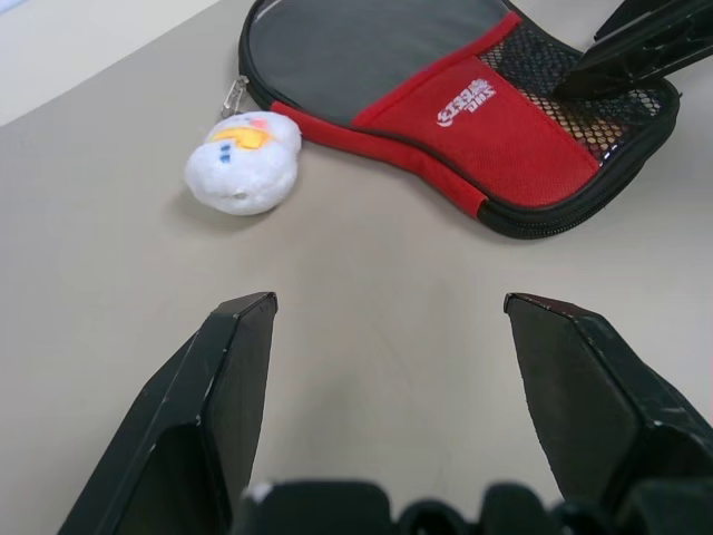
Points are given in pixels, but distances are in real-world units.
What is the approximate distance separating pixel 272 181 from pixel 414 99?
93mm

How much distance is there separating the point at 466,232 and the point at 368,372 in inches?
3.33

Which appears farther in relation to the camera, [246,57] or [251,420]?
[246,57]

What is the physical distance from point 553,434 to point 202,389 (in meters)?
0.062

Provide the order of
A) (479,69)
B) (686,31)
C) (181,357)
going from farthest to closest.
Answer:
(479,69) → (686,31) → (181,357)

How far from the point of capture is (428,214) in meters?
0.217

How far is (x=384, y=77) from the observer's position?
263 mm

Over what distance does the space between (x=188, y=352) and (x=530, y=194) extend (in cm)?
17.2

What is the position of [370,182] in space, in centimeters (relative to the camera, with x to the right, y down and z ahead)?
(0.7, -4.6, 23.4)

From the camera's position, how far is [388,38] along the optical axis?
286 mm

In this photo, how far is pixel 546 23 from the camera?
11.11 inches

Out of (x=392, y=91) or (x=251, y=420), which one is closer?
(x=251, y=420)

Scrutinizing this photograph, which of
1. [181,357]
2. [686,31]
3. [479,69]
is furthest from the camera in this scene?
[479,69]

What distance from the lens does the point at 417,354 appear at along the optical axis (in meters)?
0.169

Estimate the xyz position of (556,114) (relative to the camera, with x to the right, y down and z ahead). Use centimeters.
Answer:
(10.1, -7.8, 21.9)

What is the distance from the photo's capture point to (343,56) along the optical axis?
0.281 m

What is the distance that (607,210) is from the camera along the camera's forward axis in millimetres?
202

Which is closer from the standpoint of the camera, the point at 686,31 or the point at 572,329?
the point at 572,329

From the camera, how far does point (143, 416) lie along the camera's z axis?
61 mm

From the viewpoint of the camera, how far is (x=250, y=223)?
230 mm

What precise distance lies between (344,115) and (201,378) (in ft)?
0.693

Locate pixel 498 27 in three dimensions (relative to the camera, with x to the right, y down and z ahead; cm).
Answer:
(8.9, -15.1, 27.1)

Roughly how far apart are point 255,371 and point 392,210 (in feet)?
0.502
